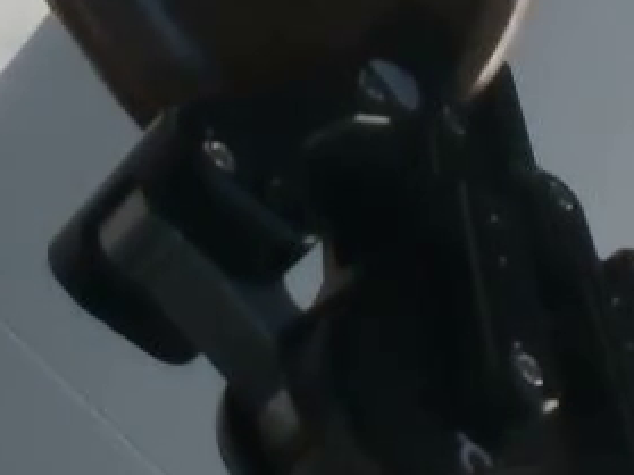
In this picture, how far from the camera is the spot at pixel 117,467? 5.1 feet.
What depth would a depth sensor at the camera report for the spot at pixel 76,448? 5.1 feet.
So how far is the spot at pixel 28,189 from the spot at pixel 107,419? 0.9 feet.
Along the viewing direction, how far away is the spot at pixel 107,419? 5.1 feet.
If I'm looking through this camera, how far away is the spot at pixel 569,162? 4.7 feet.
Range to the spot at pixel 28,189? 4.9 feet.
the depth at the spot at pixel 205,396? 5.0 feet.
At what distance from the camera does the spot at pixel 562,67 appear? 4.6 feet.
